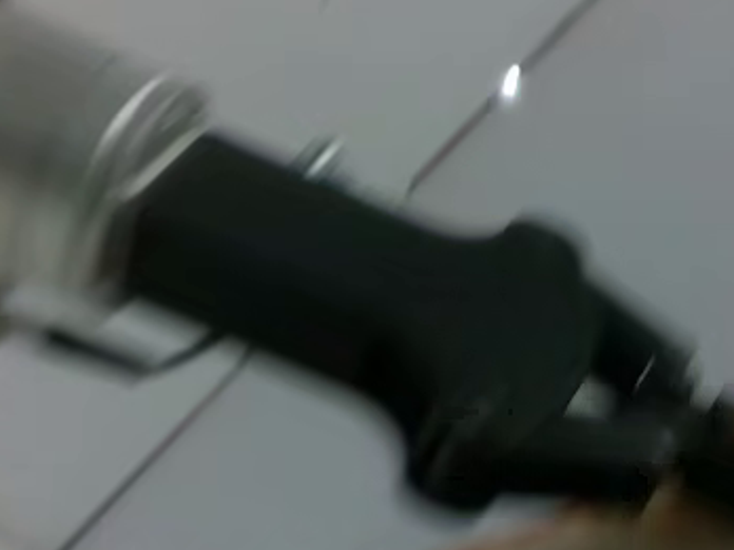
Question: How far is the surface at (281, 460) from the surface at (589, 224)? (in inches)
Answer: about 10.3 inches

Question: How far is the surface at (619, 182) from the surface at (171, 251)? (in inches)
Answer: about 25.8 inches

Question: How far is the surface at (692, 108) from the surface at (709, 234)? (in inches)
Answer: about 4.4 inches

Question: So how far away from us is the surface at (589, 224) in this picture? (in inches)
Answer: about 33.7 inches

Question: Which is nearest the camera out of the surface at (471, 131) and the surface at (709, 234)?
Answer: the surface at (709, 234)

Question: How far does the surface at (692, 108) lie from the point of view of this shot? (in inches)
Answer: about 34.3 inches

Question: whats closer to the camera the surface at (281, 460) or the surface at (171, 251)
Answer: the surface at (171, 251)

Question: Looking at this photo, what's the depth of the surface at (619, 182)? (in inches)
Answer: about 34.1 inches

